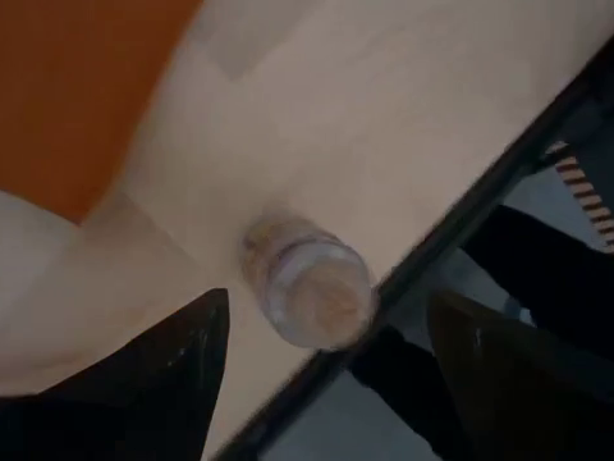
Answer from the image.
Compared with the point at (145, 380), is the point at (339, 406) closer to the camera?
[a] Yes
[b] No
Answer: b
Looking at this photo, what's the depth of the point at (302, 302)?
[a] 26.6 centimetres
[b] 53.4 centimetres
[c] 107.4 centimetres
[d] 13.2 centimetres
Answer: d
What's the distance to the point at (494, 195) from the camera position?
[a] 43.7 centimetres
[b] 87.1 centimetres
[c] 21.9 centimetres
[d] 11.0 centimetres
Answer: c
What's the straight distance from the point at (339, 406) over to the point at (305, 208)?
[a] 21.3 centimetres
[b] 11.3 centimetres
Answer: b
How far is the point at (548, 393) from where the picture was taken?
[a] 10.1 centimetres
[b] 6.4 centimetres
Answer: b
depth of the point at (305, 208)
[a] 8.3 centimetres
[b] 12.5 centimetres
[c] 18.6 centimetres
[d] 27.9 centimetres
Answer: c
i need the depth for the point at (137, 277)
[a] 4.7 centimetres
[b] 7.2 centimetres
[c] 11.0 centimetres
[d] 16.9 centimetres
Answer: d
